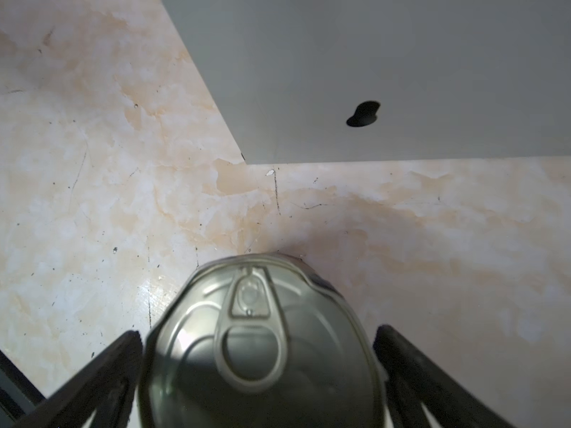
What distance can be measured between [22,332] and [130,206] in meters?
0.14

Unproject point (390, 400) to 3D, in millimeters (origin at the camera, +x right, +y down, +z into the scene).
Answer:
(36, 61, 93)

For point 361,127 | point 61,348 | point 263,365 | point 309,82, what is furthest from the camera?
point 61,348

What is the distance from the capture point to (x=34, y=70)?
0.713 feet

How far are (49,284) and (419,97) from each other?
29.2 cm

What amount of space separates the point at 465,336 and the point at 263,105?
18.4cm

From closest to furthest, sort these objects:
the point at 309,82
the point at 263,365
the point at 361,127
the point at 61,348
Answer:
the point at 263,365 → the point at 309,82 → the point at 361,127 → the point at 61,348

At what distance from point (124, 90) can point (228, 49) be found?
0.20 metres

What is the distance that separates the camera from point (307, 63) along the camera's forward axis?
0.290 feet

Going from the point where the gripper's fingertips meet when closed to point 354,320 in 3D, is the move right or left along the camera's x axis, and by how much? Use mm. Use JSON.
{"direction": "right", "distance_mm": 33}

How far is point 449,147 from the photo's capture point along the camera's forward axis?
16.6 centimetres

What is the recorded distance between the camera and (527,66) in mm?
96

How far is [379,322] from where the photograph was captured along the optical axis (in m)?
0.17

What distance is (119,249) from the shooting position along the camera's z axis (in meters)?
0.19

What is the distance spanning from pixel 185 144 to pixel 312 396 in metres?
0.19

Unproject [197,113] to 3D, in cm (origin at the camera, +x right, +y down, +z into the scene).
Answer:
(-7.8, -8.4, 20.2)

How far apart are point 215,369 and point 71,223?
8.28 inches

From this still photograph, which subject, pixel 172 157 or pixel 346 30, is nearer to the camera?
pixel 346 30

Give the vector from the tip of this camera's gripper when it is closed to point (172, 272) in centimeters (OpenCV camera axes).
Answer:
(-7.8, -0.2, 8.9)

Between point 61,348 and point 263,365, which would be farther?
point 61,348

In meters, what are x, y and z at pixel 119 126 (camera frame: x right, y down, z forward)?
(-0.155, -0.077, 0.204)

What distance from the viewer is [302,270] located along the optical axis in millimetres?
79

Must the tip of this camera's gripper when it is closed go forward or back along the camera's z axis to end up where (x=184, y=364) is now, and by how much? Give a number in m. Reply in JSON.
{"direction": "back", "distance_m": 0.021}

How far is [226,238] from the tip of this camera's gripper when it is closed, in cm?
10.1

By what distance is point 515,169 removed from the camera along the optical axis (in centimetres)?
18.5

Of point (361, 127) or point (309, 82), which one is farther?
point (361, 127)

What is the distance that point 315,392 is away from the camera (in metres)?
0.07
